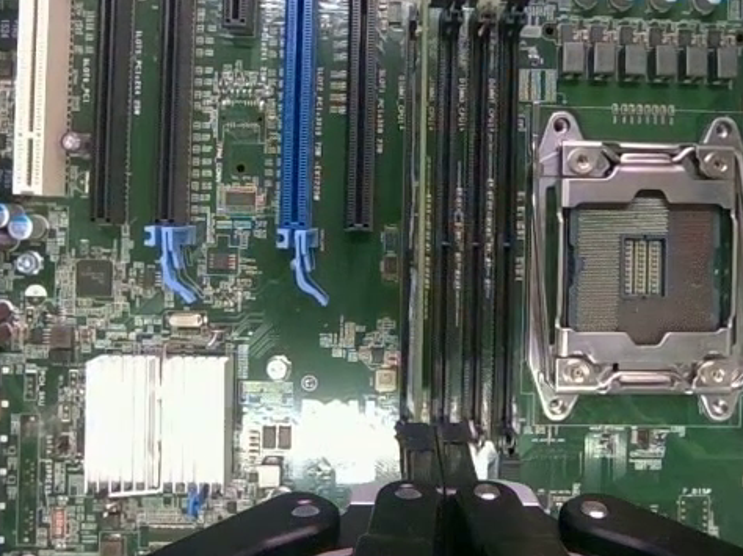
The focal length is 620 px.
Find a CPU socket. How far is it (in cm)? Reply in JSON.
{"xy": [648, 301], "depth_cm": 20.6}
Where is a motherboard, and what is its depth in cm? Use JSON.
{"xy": [491, 132], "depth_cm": 20.7}
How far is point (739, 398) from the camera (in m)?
0.209
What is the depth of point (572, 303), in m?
0.205
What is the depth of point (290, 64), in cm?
20.0
